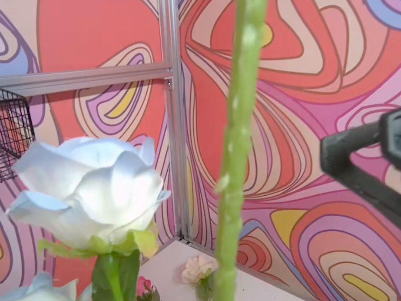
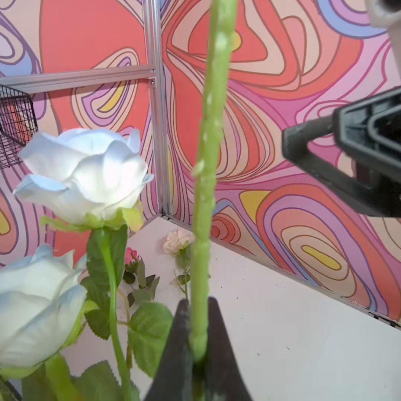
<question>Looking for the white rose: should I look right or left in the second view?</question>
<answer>Left.</answer>
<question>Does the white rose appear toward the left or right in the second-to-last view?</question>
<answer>Left.</answer>
